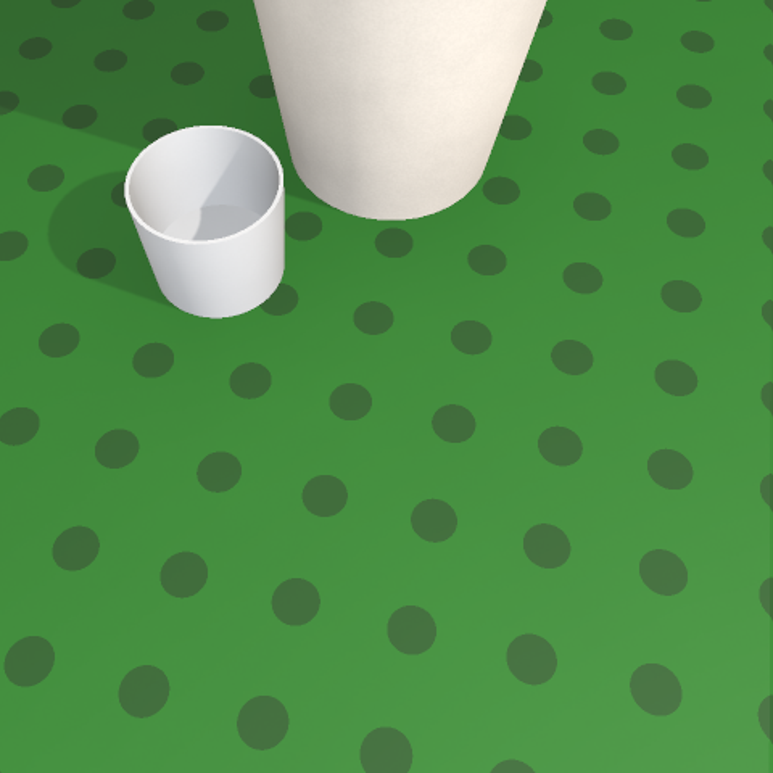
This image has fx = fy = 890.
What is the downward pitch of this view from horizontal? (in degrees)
60°

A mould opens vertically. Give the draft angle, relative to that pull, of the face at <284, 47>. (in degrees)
7°

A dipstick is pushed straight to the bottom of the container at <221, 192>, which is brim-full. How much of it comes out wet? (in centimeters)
3 cm

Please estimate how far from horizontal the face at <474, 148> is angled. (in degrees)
83°

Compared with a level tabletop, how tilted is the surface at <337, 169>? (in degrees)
83°

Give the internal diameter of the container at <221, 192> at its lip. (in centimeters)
4 cm

